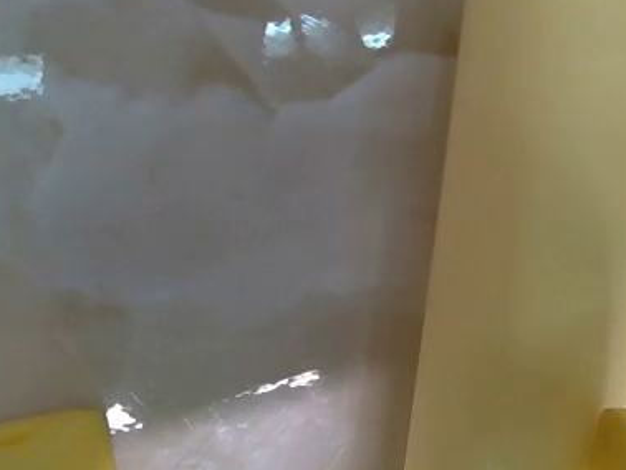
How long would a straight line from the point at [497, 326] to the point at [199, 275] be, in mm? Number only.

43

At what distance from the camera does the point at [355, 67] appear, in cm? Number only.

8.8

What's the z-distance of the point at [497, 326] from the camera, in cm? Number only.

9.3

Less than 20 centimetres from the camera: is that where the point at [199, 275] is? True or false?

True.

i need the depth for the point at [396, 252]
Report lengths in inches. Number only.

3.9

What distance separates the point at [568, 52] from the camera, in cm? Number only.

8.2

